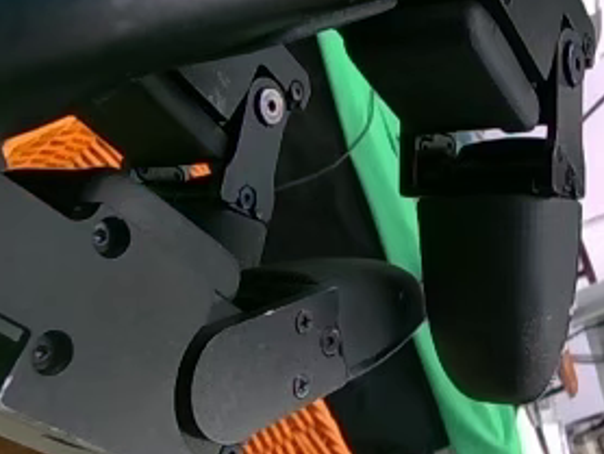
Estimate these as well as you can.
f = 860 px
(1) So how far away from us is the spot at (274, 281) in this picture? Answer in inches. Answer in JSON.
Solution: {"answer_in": 4.6}
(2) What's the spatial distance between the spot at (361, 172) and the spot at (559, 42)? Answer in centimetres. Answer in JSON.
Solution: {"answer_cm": 76.5}
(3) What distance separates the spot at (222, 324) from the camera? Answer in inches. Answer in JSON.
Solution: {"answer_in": 4.0}
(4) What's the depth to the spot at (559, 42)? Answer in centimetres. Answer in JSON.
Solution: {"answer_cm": 12.1}
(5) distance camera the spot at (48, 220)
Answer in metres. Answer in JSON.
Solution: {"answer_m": 0.085}
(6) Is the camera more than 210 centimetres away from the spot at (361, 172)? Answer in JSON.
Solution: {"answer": false}
